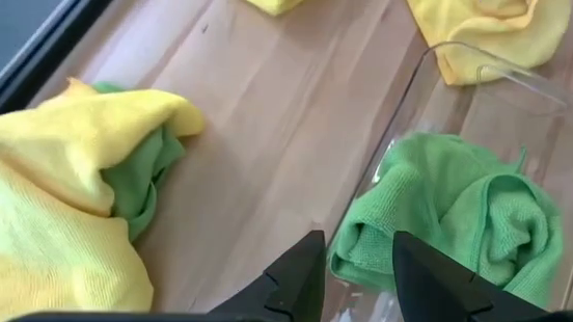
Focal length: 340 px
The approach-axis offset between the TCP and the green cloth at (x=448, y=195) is six inches.
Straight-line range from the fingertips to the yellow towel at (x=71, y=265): ten inches.
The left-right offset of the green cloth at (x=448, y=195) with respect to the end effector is three inches to the right.
